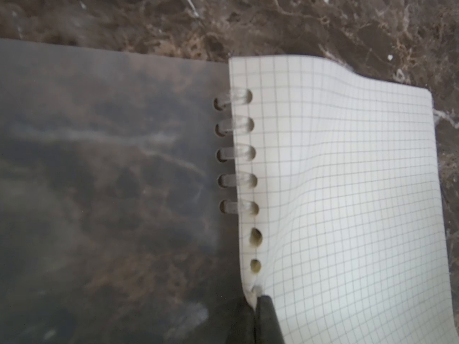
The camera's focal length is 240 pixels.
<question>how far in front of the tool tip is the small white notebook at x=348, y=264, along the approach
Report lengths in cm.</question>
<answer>2.5</answer>
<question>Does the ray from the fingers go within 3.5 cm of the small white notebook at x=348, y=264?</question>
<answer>no</answer>
